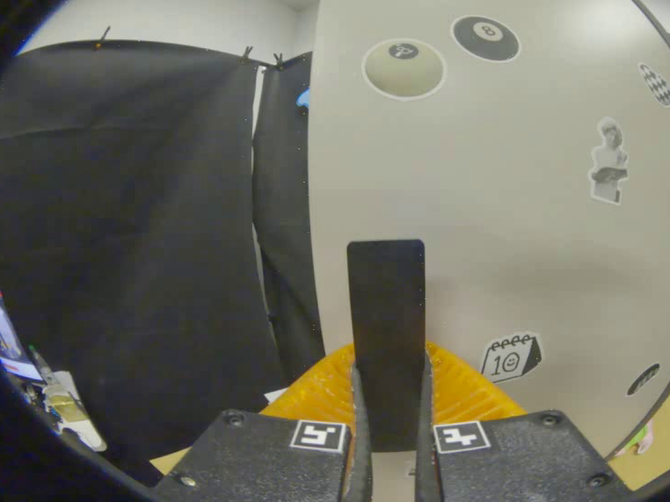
### Tell me the distance between point (531, 298) and the white shoe cabinet door near (511, 199). Use millimetres. A rough figure will do. Format: JSON
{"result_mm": 81}

### Distance from point (467, 85) to point (470, 165)? Use millimetres. A rough figure will do. Format: JSON
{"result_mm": 68}

### The white shoe cabinet door near (511, 199) is less than 340 mm from camera, true? Format: JSON
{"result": true}

### Determine whether point (492, 77) or point (280, 80) is closer to the camera. Format: JSON
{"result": "point (492, 77)"}

### Say the depth of point (465, 169). Use millimetres. A rough figure will do. Format: JSON
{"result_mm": 164}

### What is the distance between the camera and point (470, 165)? Use millimetres. A rough figure will do. Format: JSON
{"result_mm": 163}

